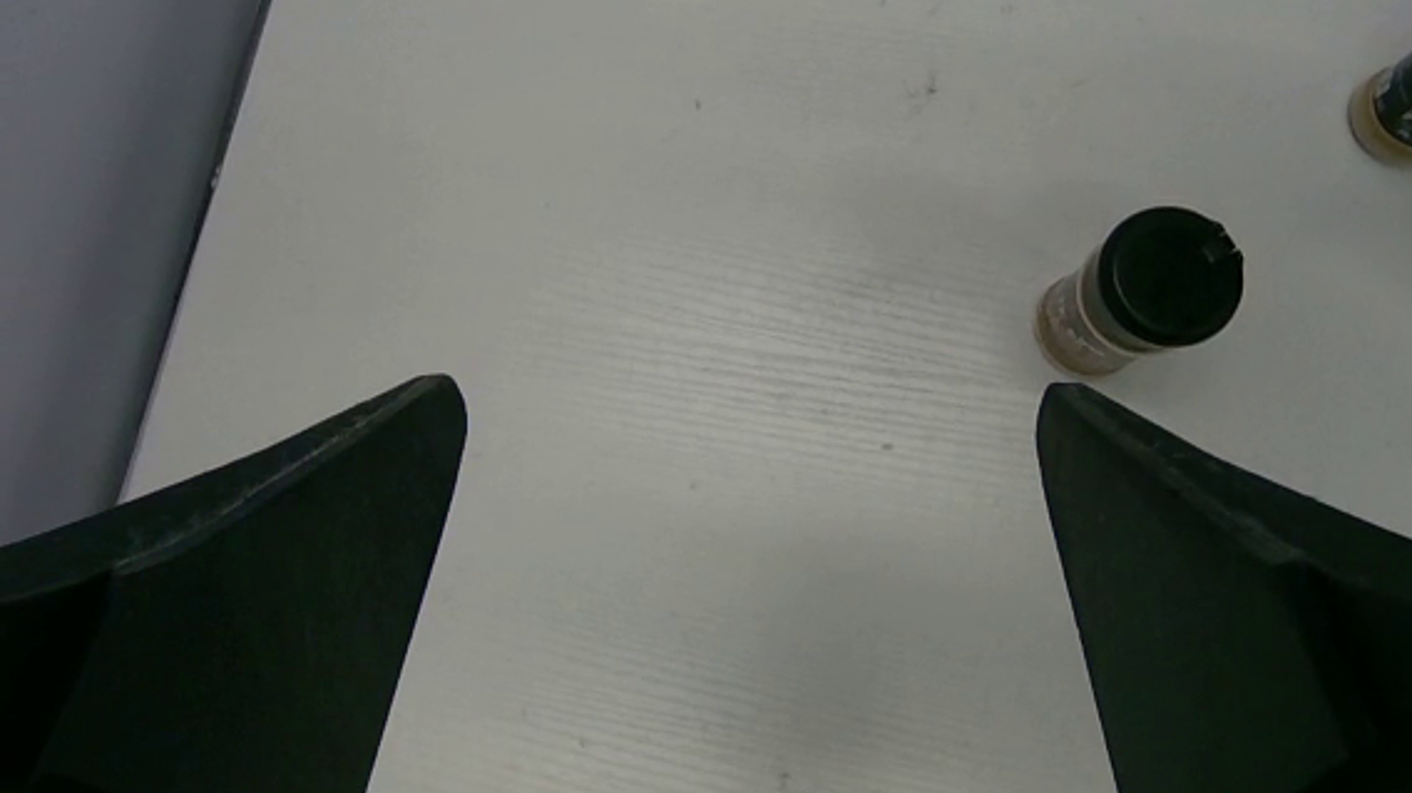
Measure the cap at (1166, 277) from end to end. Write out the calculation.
Physical span ≈ 3.9 cm
Opposite edges: (1100, 277), (1241, 277)
Span in pixels = 1241 - 1100 = 141 px
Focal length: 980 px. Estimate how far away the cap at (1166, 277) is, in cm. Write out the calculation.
Depth = focal length × physical span / span in pixels = 980 × 3.9 / 141 = 27.1 cm
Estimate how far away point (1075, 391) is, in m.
0.139
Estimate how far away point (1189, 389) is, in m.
0.367
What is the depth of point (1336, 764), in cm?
7.2
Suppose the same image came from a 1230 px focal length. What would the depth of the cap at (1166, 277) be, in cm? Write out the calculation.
Depth = focal length × physical span / span in pixels = 1230 × 3.9 / 141 = 34.0 cm
